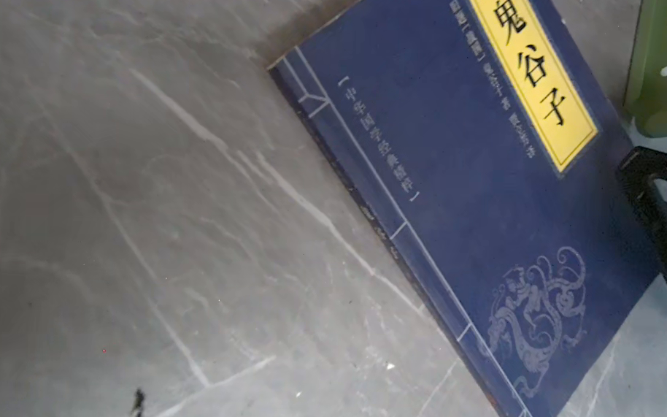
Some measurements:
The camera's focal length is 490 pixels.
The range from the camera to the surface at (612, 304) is 22.4cm.
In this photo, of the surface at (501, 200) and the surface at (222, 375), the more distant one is the surface at (501, 200).
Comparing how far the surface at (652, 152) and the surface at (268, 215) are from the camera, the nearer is the surface at (268, 215).
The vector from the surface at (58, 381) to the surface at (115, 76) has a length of 7.6cm.
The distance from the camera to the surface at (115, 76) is 14.3cm.
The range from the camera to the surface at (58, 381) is 13.9cm.
